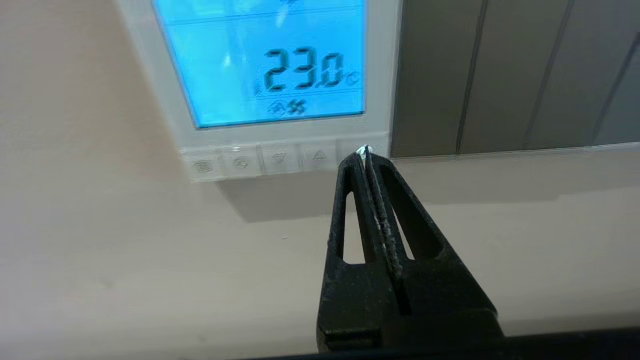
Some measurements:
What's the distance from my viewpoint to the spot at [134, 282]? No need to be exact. Around 20 centimeters
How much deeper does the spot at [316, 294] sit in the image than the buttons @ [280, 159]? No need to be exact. Around 9 centimeters
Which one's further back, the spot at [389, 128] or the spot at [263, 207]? The spot at [263, 207]
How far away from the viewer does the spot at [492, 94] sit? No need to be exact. Around 12 centimeters
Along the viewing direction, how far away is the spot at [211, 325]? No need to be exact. Around 24 centimeters
